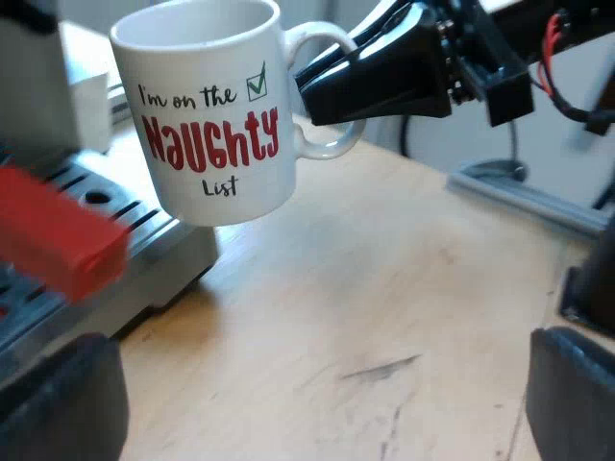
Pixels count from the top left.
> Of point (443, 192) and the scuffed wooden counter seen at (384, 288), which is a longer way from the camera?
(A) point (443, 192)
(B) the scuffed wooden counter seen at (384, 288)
(A) point (443, 192)
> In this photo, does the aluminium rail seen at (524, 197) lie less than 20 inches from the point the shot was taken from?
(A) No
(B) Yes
(A) No
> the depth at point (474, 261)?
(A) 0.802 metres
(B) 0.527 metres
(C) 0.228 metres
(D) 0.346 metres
(B) 0.527 metres
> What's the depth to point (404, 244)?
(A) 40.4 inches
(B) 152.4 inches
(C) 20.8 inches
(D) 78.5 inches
(C) 20.8 inches
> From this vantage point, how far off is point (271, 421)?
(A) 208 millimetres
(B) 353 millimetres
(B) 353 millimetres
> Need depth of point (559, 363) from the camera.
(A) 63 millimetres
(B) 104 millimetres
(B) 104 millimetres
